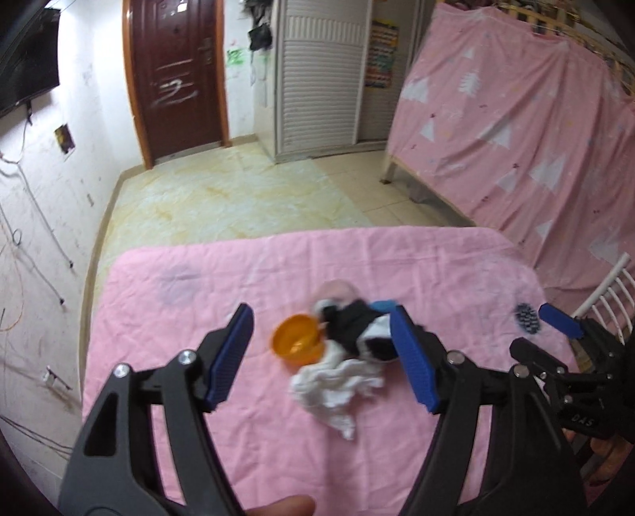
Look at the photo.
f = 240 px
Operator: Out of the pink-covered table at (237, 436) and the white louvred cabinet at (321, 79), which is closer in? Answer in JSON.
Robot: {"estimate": "pink-covered table"}
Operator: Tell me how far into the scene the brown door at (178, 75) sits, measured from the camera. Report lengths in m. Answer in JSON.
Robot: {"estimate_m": 1.45}
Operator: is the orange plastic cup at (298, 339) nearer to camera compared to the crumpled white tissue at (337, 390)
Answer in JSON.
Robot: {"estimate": false}
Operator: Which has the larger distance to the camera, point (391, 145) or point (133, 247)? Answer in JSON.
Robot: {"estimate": "point (391, 145)"}
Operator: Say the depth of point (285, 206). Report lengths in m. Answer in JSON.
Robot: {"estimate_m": 1.55}
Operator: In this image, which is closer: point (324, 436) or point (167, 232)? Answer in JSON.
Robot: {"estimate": "point (324, 436)"}
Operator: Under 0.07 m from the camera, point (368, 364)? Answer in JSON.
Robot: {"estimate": false}
